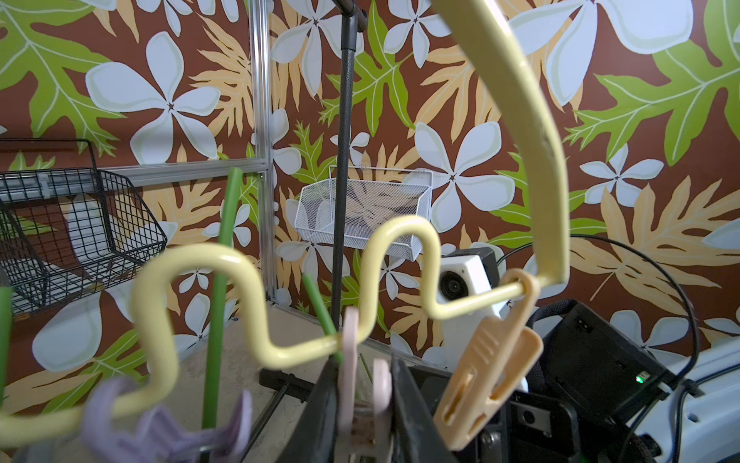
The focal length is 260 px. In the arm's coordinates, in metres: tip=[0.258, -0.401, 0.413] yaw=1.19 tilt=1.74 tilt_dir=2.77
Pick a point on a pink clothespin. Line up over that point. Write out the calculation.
Pink clothespin: at (349, 353)
Where the gripper would land: (367, 374)
Gap right in the image ≈ -0.007 m
Gap up in the image ≈ -0.010 m (measured in the arm's xy plane; from this camera angle, the point appears above the landing spot)
Image right, in the arm's axes = (cos(yaw), sin(yaw)) = (cos(1.19), sin(1.19)) = (0.372, 0.928)
Image up, in the arm's axes = (-sin(yaw), cos(yaw)) = (-0.928, 0.372)
Move = gap right × image right + gap up × image up = -0.007 × (0.372, 0.928) + (-0.010) × (-0.928, 0.372) = (0.007, -0.010) m
Goal = tip + move = (0.258, -0.401) + (0.007, -0.010) = (0.265, -0.411) m
Length of the move = √(0.007² + (-0.010)²) = 0.012 m
Lined up already (within 0.02 m)? 0.012 < 0.02, so yes
